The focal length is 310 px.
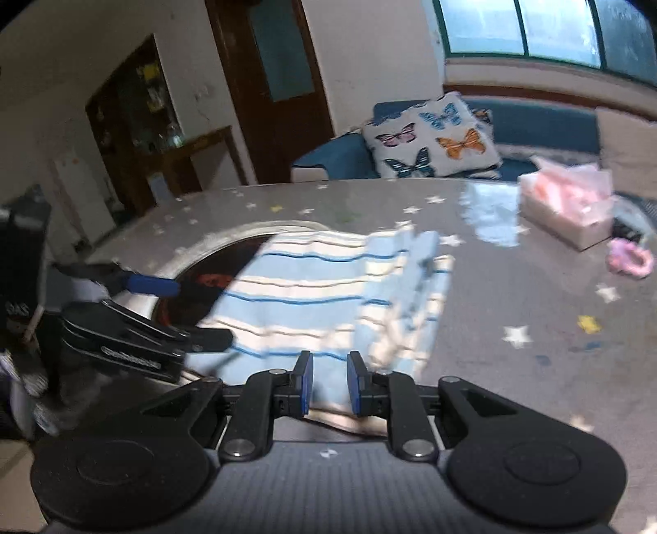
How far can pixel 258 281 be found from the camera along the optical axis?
319 mm

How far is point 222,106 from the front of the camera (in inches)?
87.49

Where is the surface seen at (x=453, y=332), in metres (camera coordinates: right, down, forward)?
(0.102, 0.039, 0.231)

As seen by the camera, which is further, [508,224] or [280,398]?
[508,224]

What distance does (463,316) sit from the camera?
24.2 centimetres

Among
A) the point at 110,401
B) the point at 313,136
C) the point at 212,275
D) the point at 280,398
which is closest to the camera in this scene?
the point at 280,398

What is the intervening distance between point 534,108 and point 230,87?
223.7 cm

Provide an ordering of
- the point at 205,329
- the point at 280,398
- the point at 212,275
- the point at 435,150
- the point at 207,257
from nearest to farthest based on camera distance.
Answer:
the point at 280,398
the point at 205,329
the point at 212,275
the point at 207,257
the point at 435,150

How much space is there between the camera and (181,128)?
2538mm

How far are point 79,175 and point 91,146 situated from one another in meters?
0.661

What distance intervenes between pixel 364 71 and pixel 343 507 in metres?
2.135

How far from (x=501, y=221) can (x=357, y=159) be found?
1.263m

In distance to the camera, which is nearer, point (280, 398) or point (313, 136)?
point (280, 398)

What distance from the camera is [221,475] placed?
0.156 feet

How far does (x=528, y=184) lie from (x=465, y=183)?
156mm

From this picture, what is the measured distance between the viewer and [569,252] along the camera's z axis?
0.884 feet

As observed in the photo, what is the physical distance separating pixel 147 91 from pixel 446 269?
3.877 metres

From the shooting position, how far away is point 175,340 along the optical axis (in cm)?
17.1

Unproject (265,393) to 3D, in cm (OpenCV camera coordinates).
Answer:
(-1.7, 3.0, 7.9)

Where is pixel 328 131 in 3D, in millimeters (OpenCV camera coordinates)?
(7, -1100, 2002)

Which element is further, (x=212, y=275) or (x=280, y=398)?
(x=212, y=275)

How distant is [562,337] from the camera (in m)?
0.193

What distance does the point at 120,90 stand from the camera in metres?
2.659
